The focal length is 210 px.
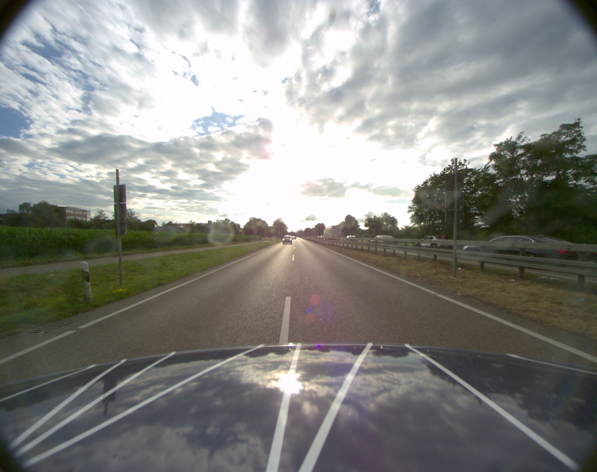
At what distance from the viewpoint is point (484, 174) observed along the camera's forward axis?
66.2 feet

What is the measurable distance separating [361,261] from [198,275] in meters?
8.92

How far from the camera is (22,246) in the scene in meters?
10.5

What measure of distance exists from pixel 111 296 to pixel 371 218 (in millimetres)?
53152

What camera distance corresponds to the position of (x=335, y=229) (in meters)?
53.4

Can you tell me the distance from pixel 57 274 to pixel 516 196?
3035cm

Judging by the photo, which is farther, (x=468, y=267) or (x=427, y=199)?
(x=427, y=199)

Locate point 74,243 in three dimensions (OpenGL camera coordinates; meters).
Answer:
(-13.92, -0.32, -12.96)

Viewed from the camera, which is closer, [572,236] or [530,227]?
[572,236]

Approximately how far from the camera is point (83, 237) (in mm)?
13622

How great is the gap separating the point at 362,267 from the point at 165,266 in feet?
37.2

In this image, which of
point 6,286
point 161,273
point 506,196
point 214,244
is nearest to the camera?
point 6,286

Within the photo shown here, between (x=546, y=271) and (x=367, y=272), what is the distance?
4971 millimetres

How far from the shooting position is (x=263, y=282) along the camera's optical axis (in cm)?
753

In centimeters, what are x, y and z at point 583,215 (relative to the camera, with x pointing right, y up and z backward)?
(2052, 166, -1515)

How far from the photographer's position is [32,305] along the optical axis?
596cm

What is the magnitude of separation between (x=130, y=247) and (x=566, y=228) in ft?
110

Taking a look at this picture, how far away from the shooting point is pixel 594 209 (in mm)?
14785

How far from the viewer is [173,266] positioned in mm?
13221

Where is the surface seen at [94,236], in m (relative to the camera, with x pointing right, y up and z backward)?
(-14.77, 0.11, -15.10)

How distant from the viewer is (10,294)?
6125 mm

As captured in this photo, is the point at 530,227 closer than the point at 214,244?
Yes

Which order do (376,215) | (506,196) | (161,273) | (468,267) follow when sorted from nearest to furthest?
(468,267) < (161,273) < (506,196) < (376,215)
